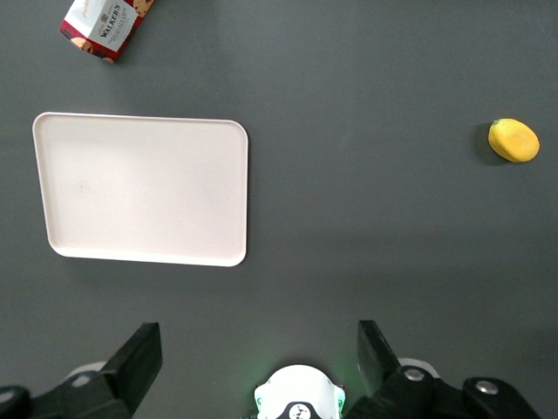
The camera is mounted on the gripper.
The estimated depth of the tray @ (144, 188) from the camera is 59cm.
By my estimate, the point at (113, 360) is 12cm from the camera.
The range from the camera to the box @ (104, 26) is 47cm.
From where the picture was taken, the point at (64, 367) is about 69cm away.
distance from the box @ (104, 26) to the tray @ (144, 188) is roughly 25cm
The distance of the point at (143, 63) from the point at (370, 252) is about 50cm.
Measured from the camera, the point at (370, 252) is 61cm away.
